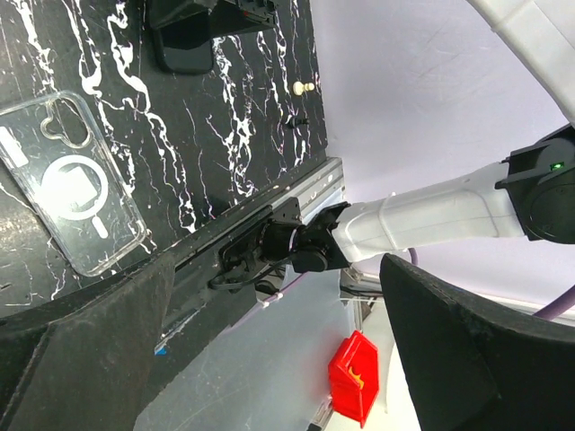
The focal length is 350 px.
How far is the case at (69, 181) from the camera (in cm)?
29.5
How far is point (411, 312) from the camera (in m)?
0.114
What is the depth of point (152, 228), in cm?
37.4
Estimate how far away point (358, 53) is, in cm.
61.4
